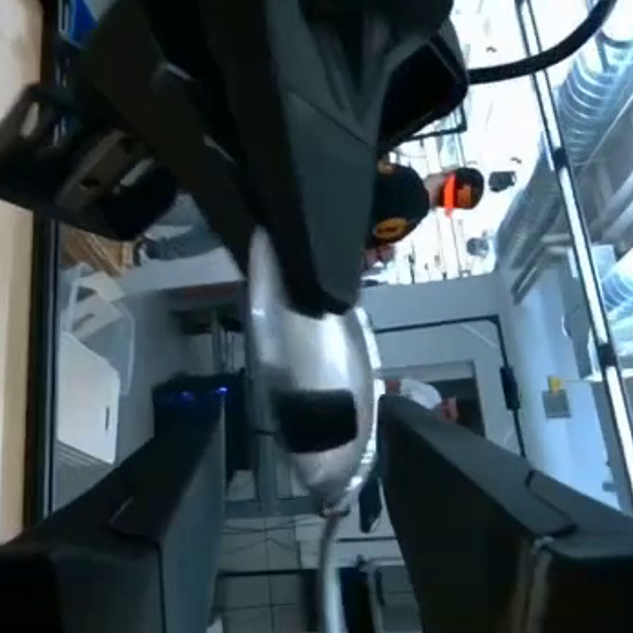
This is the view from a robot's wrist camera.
In the eye-in-hand camera, the up/down gap between the gripper's aim and the spoon at 307,374 is 10 mm up.
Relative to the camera, the spoon at 307,374 sits at a depth of 105 mm.
